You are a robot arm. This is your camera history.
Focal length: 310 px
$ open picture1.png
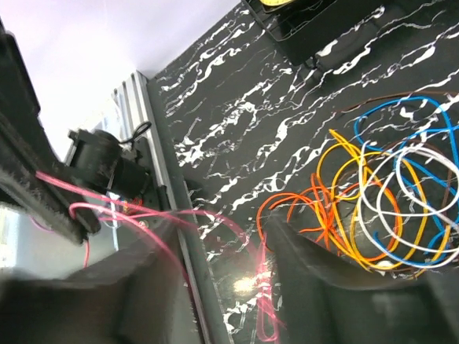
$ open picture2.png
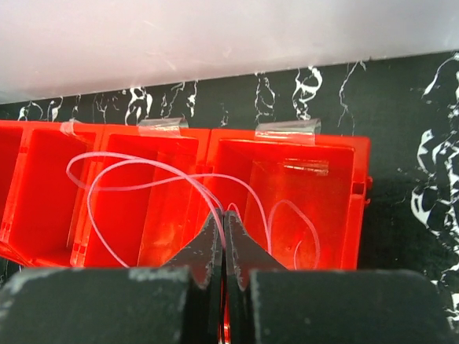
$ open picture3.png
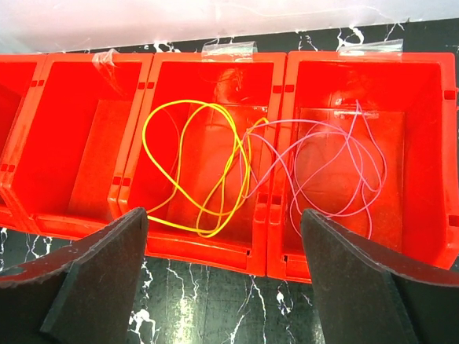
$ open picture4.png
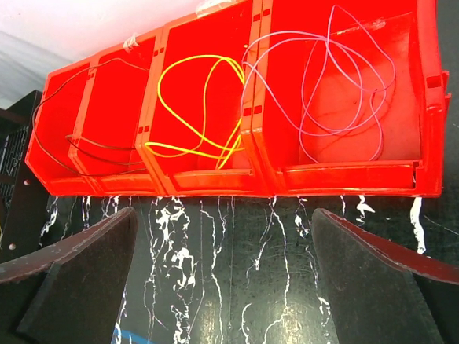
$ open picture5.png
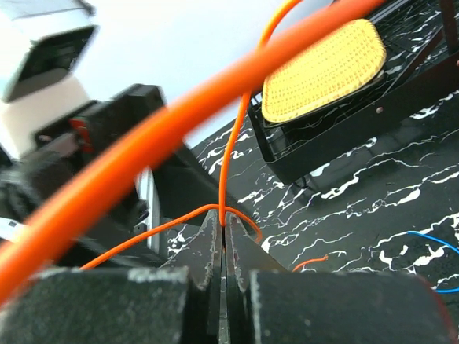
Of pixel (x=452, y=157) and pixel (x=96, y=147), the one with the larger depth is pixel (x=452, y=157).
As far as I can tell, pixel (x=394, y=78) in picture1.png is 14.6 in from the camera.
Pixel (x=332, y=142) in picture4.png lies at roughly 10.9 in from the camera.
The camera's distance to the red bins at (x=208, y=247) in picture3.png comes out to 10.0 in.
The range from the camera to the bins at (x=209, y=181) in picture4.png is 11.5 in.
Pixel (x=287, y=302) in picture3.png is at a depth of 10.7 in.
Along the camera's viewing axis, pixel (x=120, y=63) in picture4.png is 15.5 in out.
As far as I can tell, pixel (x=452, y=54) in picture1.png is 13.5 in from the camera.
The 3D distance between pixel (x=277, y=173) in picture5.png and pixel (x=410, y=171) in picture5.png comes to 6.3 in.
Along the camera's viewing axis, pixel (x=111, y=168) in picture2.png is 11.7 in out.
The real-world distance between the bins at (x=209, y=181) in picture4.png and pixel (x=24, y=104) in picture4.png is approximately 17.6 in.
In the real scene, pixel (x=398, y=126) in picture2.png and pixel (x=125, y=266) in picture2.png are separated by 11.8 in, point to point.
